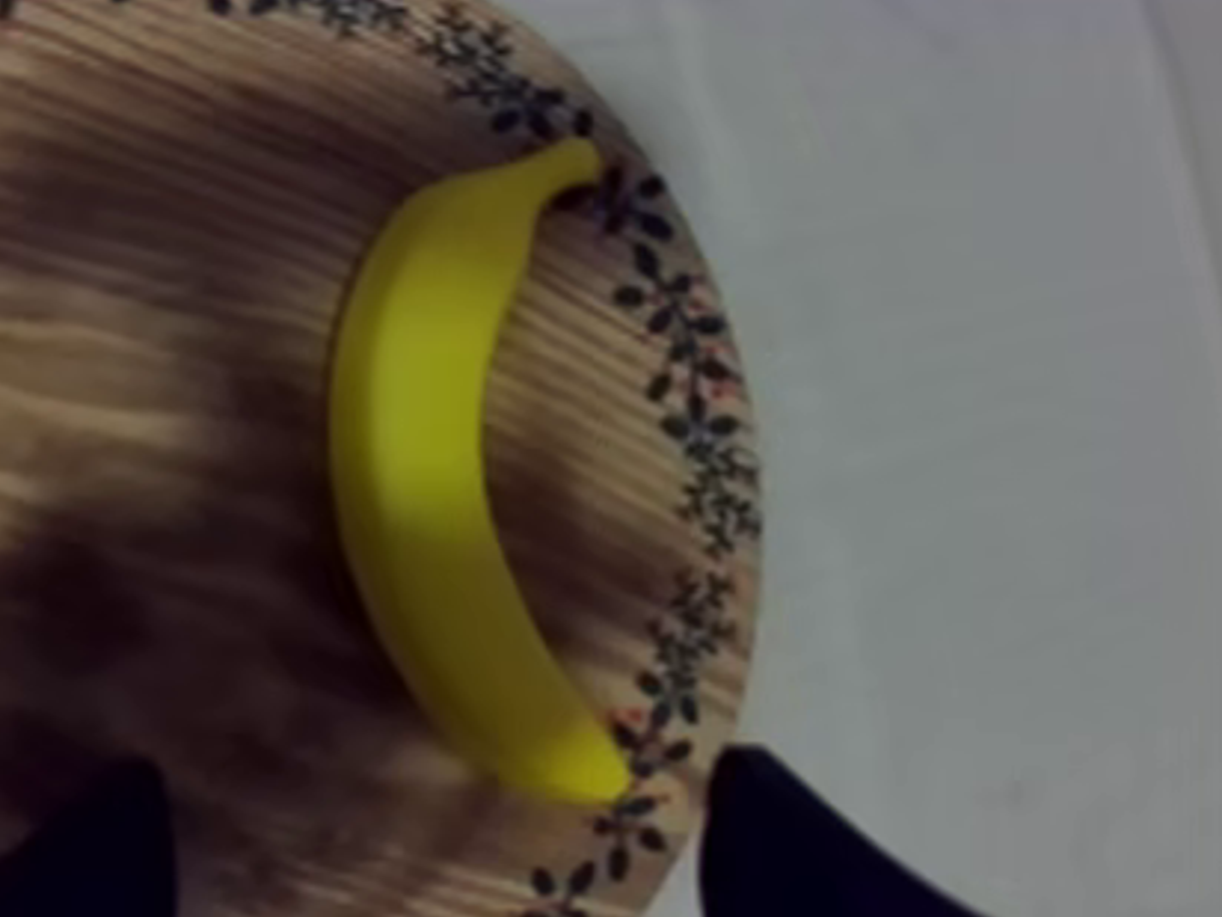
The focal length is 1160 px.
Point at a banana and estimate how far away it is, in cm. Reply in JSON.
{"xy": [440, 274], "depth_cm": 22.6}
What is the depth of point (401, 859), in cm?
25.5
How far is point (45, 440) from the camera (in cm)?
23.3
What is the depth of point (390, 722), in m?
0.255
